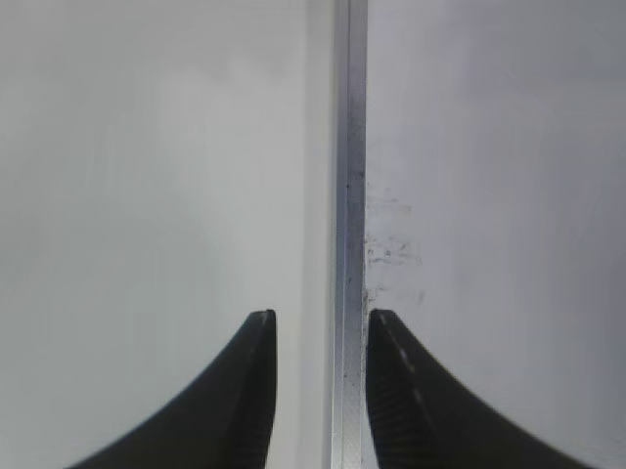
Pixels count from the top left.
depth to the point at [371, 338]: 10.8 cm
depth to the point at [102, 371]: 25.7 cm
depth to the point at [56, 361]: 25.5 cm
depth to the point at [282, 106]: 27.3 cm
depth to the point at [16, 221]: 25.8 cm
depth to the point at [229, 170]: 26.9 cm
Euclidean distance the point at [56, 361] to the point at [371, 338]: 21.4 cm
